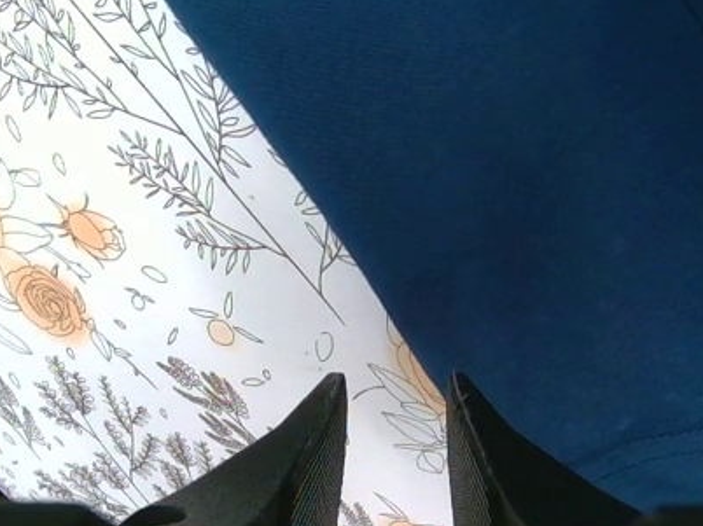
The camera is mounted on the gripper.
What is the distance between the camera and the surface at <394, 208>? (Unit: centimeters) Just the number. 16.2
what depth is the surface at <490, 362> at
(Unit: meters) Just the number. 0.172
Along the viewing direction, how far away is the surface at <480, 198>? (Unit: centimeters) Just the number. 15.2
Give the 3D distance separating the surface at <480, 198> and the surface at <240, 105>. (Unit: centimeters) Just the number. 6.1
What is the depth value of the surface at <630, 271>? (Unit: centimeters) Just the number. 14.7
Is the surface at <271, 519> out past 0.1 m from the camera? no
